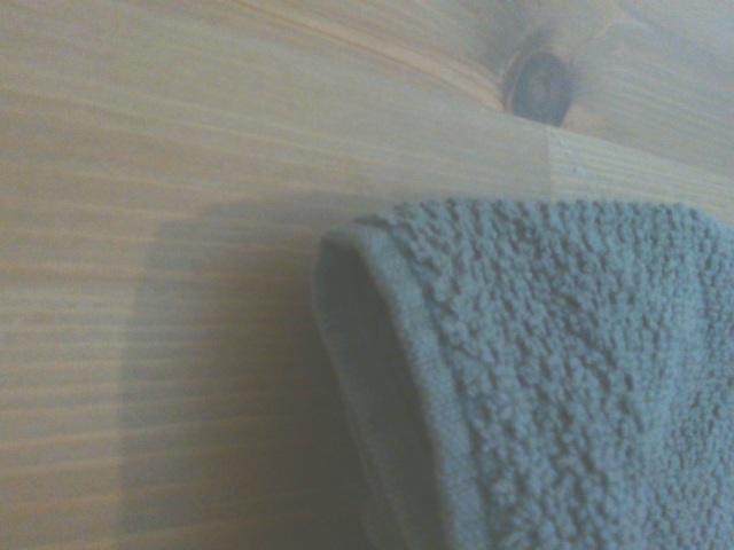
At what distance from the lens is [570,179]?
0.19 metres

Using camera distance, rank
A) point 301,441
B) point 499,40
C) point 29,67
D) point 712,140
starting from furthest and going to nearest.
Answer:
point 712,140 → point 499,40 → point 301,441 → point 29,67

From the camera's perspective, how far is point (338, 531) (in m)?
0.13

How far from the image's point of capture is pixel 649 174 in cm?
21.8

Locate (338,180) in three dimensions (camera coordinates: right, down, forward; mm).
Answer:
(-5, -21, 139)

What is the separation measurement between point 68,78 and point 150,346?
43 millimetres

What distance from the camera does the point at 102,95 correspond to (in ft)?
0.36

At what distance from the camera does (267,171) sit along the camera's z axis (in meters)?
0.13

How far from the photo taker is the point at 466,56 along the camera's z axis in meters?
0.17

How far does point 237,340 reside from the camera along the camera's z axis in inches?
4.80

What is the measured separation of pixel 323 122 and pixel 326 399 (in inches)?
2.15

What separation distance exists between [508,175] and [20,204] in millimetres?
113

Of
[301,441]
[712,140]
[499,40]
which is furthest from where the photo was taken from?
[712,140]

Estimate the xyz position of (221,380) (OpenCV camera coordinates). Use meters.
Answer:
(-0.024, 0.017, 0.119)

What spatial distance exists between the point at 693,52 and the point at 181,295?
21.2cm

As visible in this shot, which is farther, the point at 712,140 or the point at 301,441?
the point at 712,140

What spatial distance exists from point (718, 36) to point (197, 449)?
24.8 cm

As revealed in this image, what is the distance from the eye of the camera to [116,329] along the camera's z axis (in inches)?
4.28

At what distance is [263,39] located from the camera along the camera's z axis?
13.1 cm

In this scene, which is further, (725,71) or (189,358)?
(725,71)

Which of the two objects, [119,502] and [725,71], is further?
[725,71]

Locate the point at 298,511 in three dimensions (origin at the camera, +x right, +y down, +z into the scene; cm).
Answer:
(-1.2, 4.1, 12.6)

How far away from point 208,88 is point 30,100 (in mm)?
30
